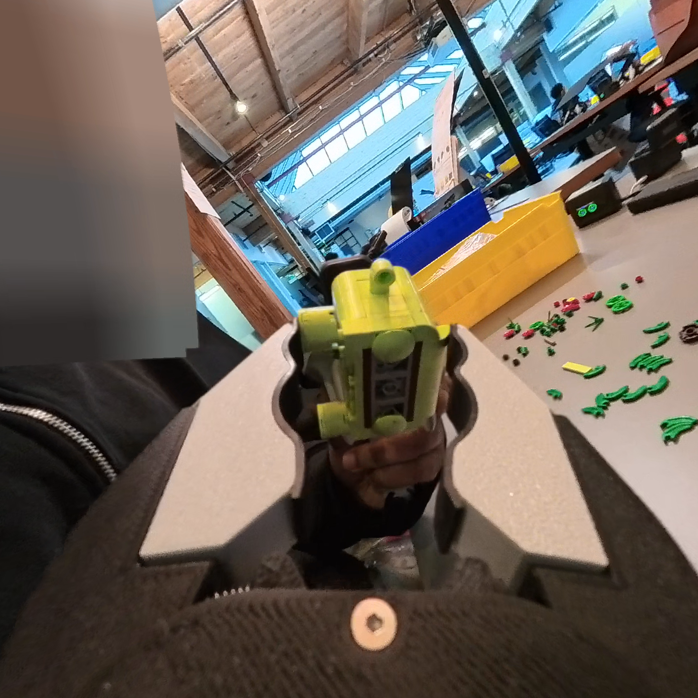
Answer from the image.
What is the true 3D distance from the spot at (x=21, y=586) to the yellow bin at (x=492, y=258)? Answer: 0.601 m
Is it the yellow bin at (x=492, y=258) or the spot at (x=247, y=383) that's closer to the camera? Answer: the spot at (x=247, y=383)
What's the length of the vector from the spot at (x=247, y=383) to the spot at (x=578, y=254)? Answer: 0.650 m
